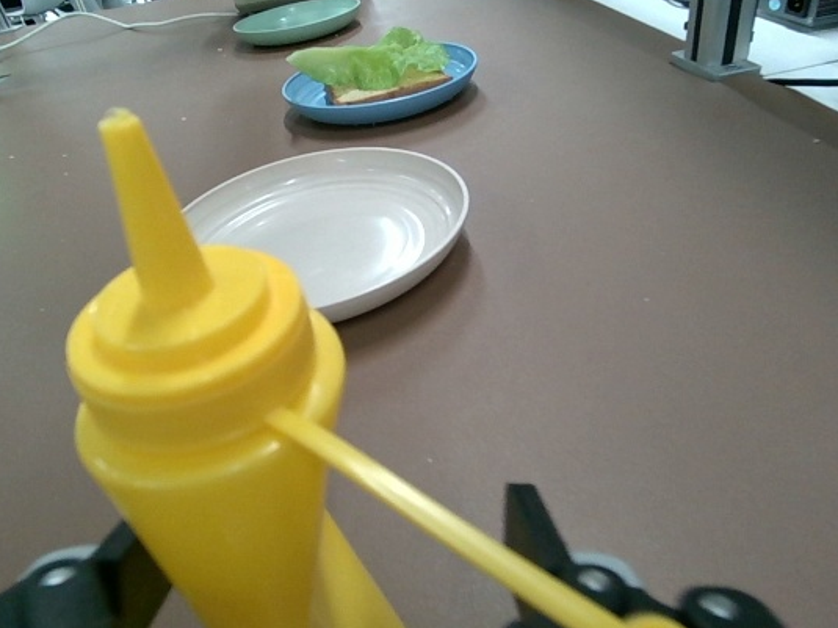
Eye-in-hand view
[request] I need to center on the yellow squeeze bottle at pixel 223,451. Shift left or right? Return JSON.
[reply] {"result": "left"}
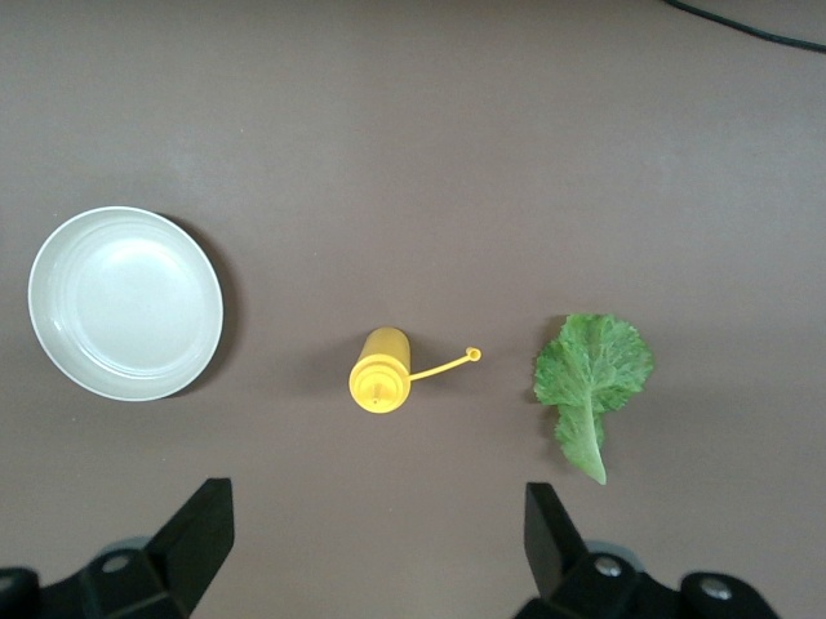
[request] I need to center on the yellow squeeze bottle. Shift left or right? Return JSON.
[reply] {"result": "left"}
